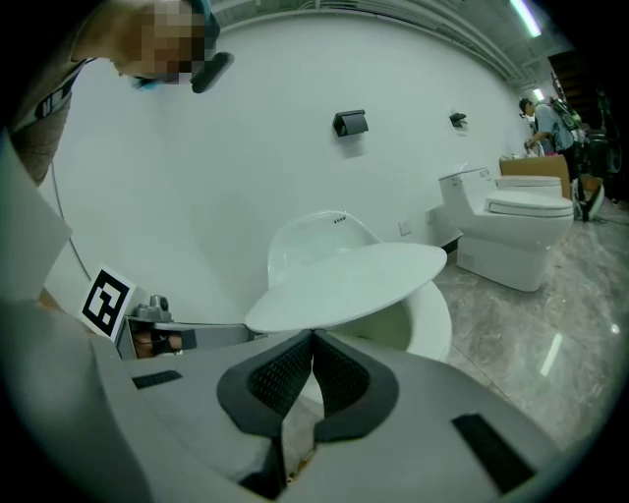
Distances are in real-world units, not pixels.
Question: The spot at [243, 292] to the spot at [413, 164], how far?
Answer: 1.411 metres

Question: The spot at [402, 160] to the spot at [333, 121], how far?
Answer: 0.498 metres

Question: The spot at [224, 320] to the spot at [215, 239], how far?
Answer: 0.598 metres

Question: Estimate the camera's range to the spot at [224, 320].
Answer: 0.933 metres

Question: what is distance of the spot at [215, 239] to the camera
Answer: 0.817 metres

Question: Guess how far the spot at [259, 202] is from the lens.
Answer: 0.796 metres

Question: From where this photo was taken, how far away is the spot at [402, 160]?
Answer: 0.789 metres

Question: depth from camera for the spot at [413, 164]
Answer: 0.796 metres

